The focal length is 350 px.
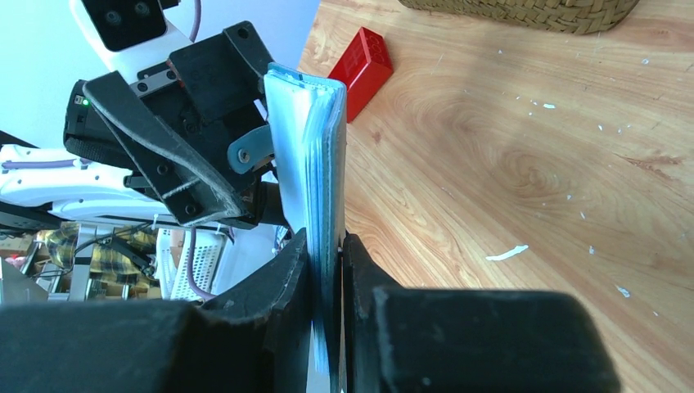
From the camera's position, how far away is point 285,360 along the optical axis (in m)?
0.074

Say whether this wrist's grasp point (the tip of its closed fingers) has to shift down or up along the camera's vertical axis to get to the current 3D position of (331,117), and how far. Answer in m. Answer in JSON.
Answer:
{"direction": "up", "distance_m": 0.039}

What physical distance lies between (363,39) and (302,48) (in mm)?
346

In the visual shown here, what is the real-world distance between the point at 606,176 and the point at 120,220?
83.0 cm

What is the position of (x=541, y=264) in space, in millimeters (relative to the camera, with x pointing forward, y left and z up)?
(228, -129, -45)

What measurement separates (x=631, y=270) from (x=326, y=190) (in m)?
0.188

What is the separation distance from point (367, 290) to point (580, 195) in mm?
193

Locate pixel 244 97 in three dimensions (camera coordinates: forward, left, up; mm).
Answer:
(243, 69, 67)

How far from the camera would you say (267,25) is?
670mm

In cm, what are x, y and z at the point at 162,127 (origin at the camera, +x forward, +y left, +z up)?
(19.5, 10.1, 3.8)

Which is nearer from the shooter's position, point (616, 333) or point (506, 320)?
point (506, 320)

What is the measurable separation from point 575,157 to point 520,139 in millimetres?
42

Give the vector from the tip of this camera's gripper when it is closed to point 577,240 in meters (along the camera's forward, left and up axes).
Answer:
(0.062, -0.148, -0.010)

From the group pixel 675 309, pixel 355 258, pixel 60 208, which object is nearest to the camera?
pixel 355 258

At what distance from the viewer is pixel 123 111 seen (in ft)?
0.641

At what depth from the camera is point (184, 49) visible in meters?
0.231

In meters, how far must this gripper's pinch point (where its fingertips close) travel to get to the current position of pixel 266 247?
0.529

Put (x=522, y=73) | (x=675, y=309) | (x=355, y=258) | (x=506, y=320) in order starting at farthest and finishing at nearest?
(x=522, y=73) → (x=675, y=309) → (x=355, y=258) → (x=506, y=320)

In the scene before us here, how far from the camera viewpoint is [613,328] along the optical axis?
0.189 m

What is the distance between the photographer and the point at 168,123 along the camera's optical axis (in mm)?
225

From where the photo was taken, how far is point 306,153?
9.3 centimetres

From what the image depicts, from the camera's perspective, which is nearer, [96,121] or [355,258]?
[355,258]

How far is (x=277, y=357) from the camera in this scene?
6.6cm

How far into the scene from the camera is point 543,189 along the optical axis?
23.4cm

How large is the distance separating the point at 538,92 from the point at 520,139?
0.035 metres

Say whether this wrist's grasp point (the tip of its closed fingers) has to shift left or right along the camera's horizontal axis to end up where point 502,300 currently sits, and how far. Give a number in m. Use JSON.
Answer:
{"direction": "right", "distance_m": 0.021}

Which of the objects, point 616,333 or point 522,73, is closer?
point 616,333
